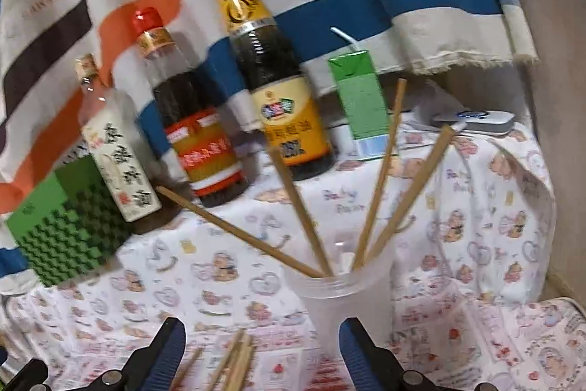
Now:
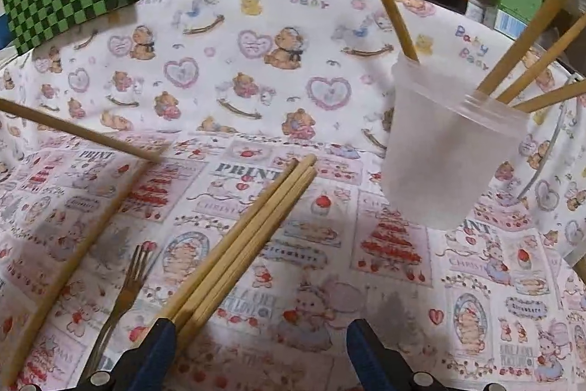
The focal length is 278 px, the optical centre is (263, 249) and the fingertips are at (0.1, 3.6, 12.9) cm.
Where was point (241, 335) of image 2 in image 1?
out of view
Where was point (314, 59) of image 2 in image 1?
[244, 267]
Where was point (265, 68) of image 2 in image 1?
[217, 284]
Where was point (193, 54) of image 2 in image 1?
[169, 284]
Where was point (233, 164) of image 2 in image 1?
[220, 357]
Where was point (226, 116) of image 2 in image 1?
[209, 319]
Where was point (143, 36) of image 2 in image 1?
[132, 276]
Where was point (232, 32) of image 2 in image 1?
[186, 267]
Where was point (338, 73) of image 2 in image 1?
[264, 270]
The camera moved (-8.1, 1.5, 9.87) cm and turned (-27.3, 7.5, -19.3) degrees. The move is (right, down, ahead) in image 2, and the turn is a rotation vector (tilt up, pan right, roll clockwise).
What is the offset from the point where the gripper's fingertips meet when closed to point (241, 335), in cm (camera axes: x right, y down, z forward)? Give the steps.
Same point in image 1: out of view, so can't triangulate
Depth by eye ~ 13.0 cm
Right of the camera ~ -1.1 cm
Down from the camera ~ 4.2 cm
Offset = (right, down, depth) - fingertips = (-1.1, 4.2, 13.0) - (0.1, 3.6, 12.9) = (-1.2, 0.6, 0.1) cm
Between the fingers? yes
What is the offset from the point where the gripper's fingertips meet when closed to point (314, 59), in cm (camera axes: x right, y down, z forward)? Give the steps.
Same point in image 1: (244, 267)
Lens distortion: too large to triangulate
Depth by eye ~ 17.8 cm
Right of the camera ~ 4.0 cm
Down from the camera ~ -14.8 cm
Offset = (right, down, depth) - fingertips = (4.0, -14.8, 17.8) - (0.1, 3.6, 12.9) = (3.9, -18.4, 4.9) cm
Between the fingers? no
